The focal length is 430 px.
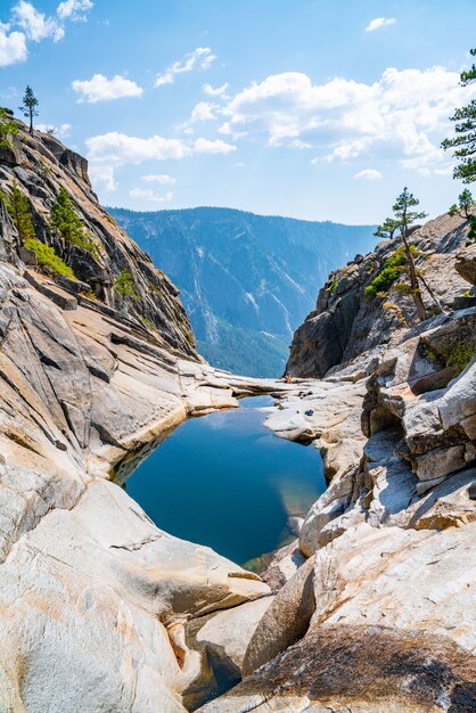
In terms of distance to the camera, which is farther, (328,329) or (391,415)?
(328,329)

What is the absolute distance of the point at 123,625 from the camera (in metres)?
13.1

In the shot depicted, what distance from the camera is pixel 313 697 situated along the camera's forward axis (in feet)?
23.4

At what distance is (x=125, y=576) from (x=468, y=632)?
1252 cm

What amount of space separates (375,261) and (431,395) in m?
64.6

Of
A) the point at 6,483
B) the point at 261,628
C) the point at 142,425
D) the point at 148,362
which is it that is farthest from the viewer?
the point at 148,362

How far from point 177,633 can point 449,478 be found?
11061 millimetres

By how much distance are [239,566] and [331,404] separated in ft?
89.4

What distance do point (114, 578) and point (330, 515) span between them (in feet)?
32.5

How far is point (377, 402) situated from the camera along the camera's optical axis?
21.5 meters

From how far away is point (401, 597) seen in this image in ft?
28.8

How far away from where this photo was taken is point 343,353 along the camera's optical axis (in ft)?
255

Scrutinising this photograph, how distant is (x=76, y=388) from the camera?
3356 cm

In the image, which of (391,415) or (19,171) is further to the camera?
(19,171)

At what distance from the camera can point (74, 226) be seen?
72688 mm

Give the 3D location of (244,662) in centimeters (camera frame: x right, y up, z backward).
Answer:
(18, -893, -1267)

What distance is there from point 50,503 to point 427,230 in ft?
243

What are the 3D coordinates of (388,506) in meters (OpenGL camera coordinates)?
(5.22, -5.18, -15.01)

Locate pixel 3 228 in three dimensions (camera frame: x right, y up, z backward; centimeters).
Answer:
(-2473, 1354, -4588)

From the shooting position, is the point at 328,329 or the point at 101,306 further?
the point at 328,329

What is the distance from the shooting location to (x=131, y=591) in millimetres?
15859

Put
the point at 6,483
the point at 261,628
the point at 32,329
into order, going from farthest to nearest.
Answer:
the point at 32,329, the point at 6,483, the point at 261,628

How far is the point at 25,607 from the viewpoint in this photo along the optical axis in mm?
10945
